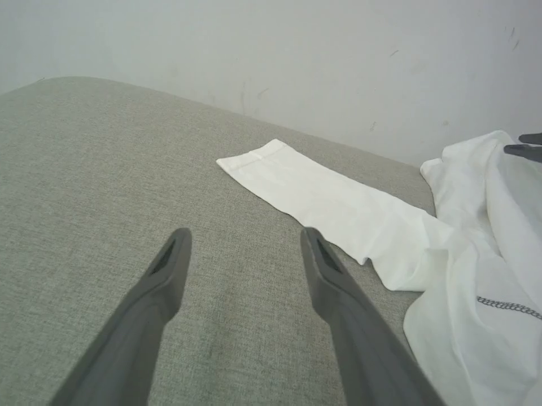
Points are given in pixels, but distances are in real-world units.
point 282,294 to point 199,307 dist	2.2 in
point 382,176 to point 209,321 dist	11.6 in
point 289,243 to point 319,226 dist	1.4 in
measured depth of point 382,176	14.5 in
